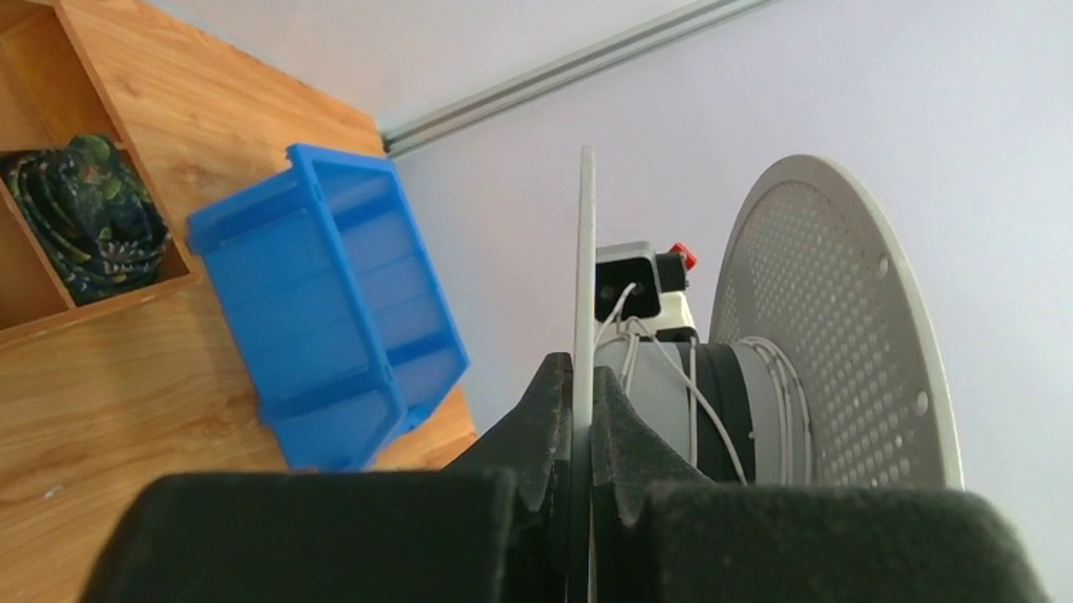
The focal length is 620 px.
(1) Suppose the planner mirrors the frame horizontally. Which side, right or left, holds the blue bin seen at (x=327, y=308)? Return JSON.
Solution: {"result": "right"}
(2) Cutting the print down the middle and keeping only the right piece, would you still have most of the reel seen at (x=841, y=337)? Return JSON.
Solution: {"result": "yes"}
